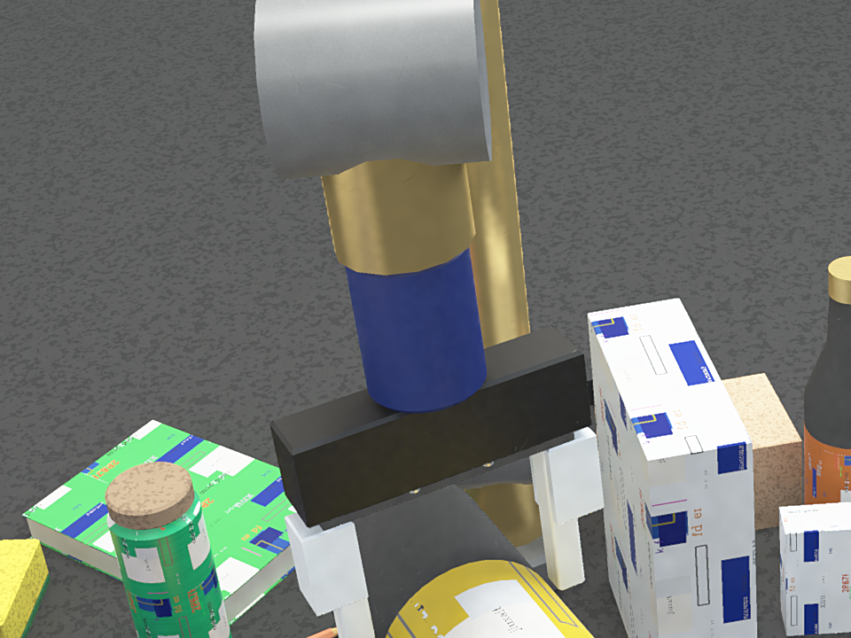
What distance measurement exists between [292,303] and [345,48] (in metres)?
0.966

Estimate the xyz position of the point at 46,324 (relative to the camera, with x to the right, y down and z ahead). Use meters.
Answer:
(-0.350, 0.005, 1.588)

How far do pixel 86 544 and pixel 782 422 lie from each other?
50.9 cm

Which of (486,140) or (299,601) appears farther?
(299,601)

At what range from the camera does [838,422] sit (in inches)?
42.81

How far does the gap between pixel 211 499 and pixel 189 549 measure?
7.30 inches

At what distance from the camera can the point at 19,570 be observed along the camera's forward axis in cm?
121.4

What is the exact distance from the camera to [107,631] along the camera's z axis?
3.957 feet

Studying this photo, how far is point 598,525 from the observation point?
4.075ft

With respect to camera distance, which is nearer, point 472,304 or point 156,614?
point 472,304

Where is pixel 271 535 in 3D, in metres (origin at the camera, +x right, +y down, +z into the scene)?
(-0.111, 0.156, 1.239)

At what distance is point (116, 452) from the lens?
135.4 cm

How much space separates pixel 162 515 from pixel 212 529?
0.577ft

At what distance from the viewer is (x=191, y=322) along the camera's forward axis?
1.560 meters

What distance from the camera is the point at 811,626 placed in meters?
1.116

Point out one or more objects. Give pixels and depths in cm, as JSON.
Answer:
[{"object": "jar", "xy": [165, 554], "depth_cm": 109.2}]

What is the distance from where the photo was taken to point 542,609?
2.384 feet
